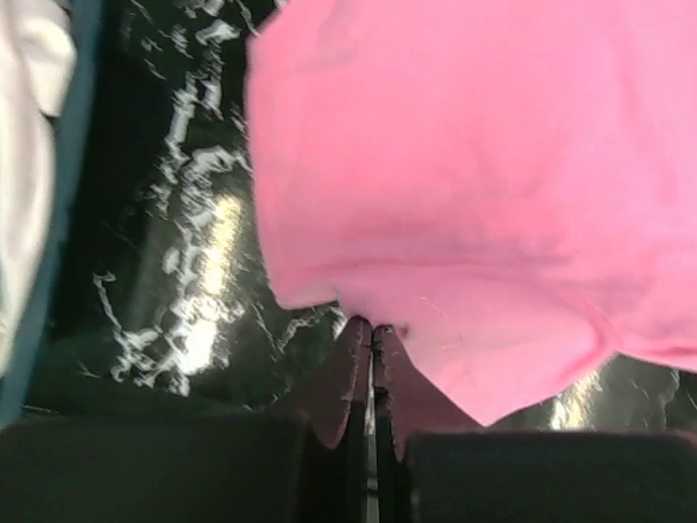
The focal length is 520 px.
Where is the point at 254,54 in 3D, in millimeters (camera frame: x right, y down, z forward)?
(-57, -127, 324)

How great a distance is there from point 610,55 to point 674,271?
0.490 feet

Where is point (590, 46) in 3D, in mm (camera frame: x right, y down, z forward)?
(156, -139, 327)

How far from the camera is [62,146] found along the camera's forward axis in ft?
0.851

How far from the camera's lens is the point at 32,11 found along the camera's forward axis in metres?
0.240

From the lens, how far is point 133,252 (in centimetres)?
33.2

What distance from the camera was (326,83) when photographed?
32.7 centimetres

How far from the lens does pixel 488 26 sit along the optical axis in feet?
1.069

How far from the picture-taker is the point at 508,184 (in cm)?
33.3

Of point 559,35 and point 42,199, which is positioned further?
point 559,35

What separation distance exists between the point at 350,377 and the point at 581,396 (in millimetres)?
304

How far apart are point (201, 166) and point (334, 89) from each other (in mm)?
95

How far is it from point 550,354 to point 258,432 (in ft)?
1.087

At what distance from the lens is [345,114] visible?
1.077ft

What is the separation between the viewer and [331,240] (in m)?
0.334

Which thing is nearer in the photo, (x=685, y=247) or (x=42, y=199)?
(x=42, y=199)

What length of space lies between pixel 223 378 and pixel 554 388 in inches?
8.57

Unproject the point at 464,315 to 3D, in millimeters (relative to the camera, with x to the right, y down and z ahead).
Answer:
(73, 34, 324)

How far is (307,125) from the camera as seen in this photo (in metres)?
0.328

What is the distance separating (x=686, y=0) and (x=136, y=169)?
37.0 cm
